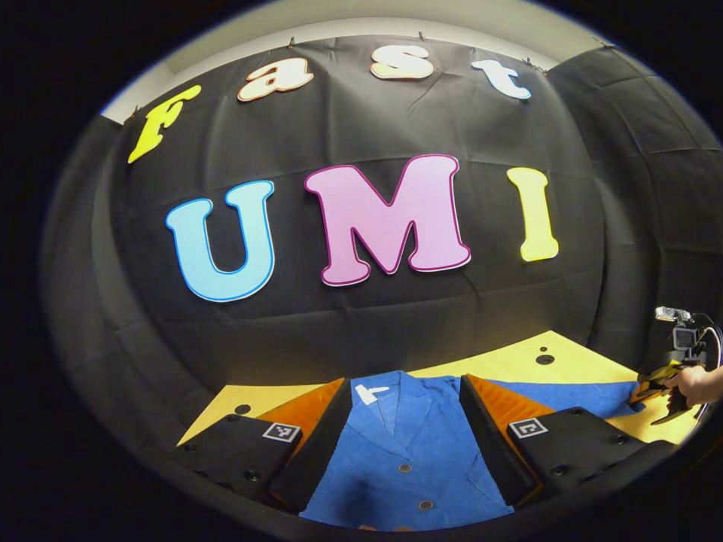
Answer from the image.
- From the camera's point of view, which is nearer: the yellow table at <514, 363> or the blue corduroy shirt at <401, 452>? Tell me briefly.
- Should be the blue corduroy shirt.
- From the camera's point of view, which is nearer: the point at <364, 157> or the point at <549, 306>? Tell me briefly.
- Should be the point at <364, 157>.
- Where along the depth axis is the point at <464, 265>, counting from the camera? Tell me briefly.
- Close to 57.8 cm.
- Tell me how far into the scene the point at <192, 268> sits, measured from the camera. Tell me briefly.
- Depth: 56.2 cm.
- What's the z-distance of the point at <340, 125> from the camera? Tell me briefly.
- Estimated at 50.0 cm.
